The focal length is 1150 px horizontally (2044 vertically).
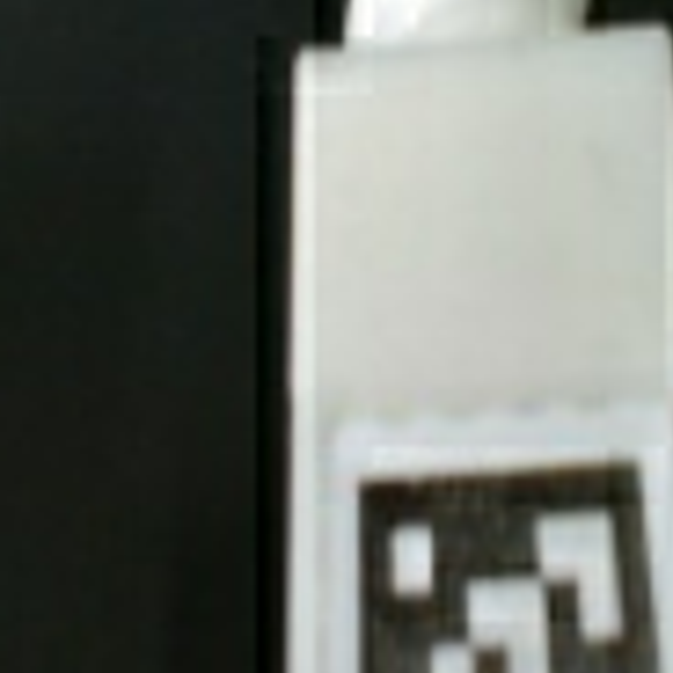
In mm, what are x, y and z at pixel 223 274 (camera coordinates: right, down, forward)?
(-12, -4, 127)

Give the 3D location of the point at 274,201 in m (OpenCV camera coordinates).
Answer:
(-0.007, -0.008, 0.129)

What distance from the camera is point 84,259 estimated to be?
5.12 inches

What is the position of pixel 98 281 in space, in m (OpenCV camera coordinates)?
(-0.026, -0.003, 0.129)

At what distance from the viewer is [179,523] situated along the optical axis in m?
0.118

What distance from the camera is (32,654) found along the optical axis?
0.115 meters

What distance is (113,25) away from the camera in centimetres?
14.1

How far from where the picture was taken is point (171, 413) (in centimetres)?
12.2

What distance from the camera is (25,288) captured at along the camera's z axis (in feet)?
0.426

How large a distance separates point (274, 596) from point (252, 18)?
0.044 m

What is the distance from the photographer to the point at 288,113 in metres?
0.133

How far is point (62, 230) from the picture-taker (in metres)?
0.132

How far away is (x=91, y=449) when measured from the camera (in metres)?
0.122
